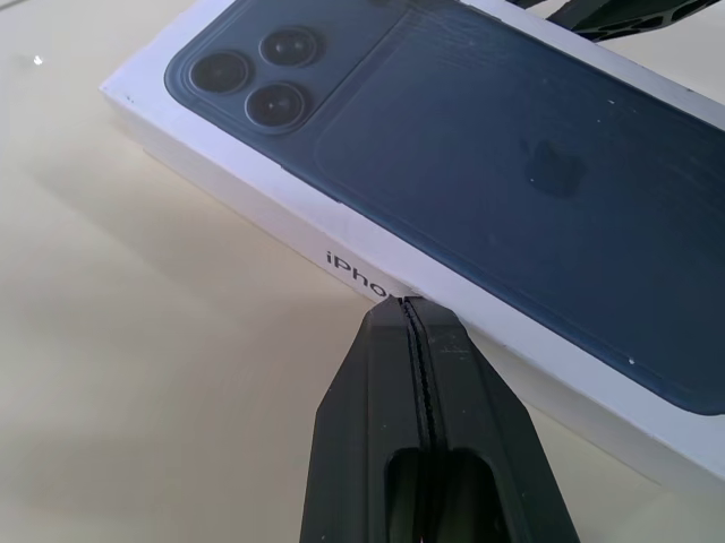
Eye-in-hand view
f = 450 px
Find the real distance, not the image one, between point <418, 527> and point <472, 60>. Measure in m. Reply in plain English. The segment joining point <418, 527> and point <472, 60> has a length of 0.108 m.
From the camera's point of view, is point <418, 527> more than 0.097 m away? No.
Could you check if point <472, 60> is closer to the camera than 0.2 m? Yes.
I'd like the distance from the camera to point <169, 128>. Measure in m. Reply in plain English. The picture puts point <169, 128> at a depth of 0.115 m.
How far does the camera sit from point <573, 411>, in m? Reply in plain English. The distance between the camera and point <573, 411> comes out to 0.097 m.
